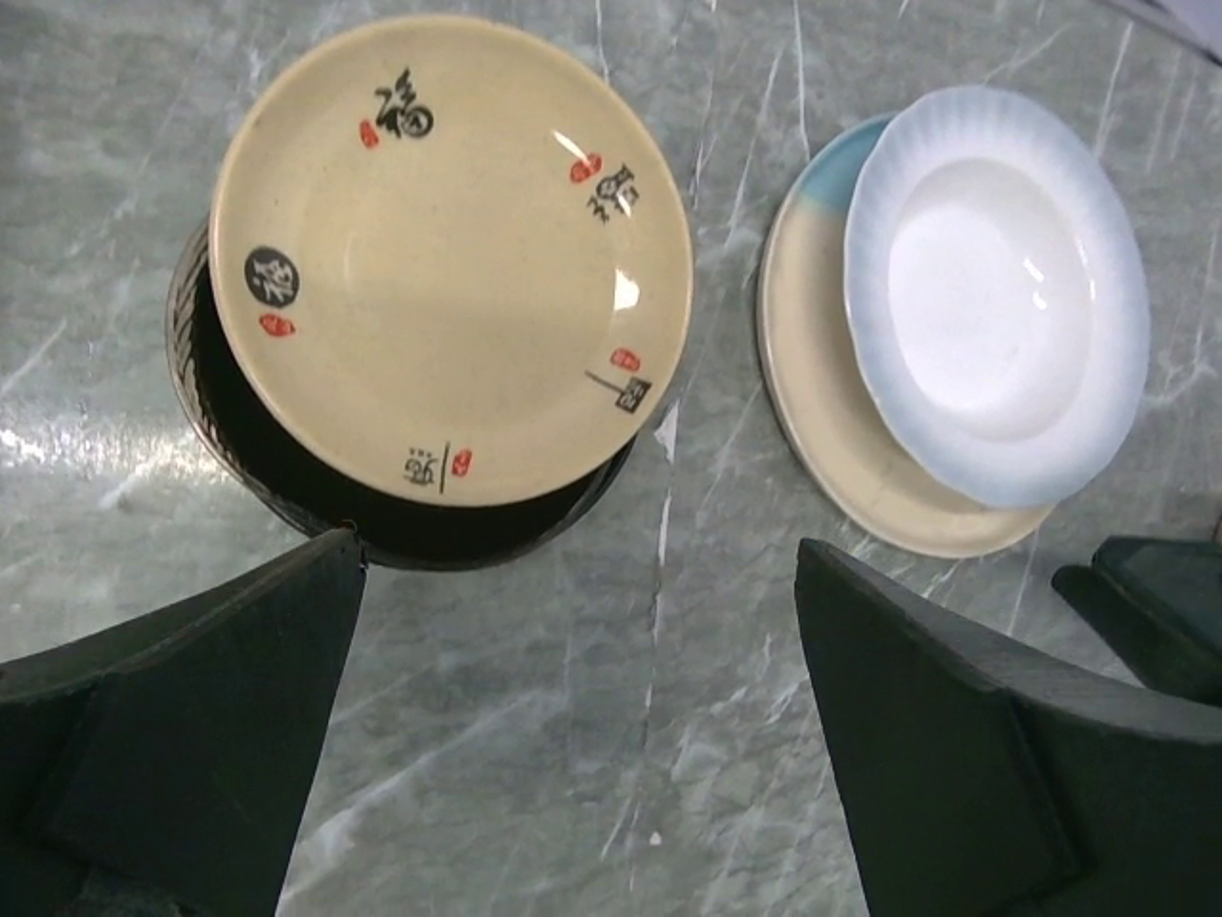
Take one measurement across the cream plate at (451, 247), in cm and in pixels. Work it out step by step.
True span ≈ 15.1 cm
Edge pixels: (212, 261), (690, 261)
Span in pixels = 690 - 212 = 478 px
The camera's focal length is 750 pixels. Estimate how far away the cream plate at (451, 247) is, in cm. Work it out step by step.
Distance from the camera = focal length × true span / span in pixels = 750 × 15.1 / 478 = 23.7 cm
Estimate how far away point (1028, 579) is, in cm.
37.9
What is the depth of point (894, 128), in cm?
29.7
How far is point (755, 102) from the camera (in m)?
0.330
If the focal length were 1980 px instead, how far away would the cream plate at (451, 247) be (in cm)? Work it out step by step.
Distance from the camera = focal length × true span / span in pixels = 1980 × 15.1 / 478 = 62.5 cm
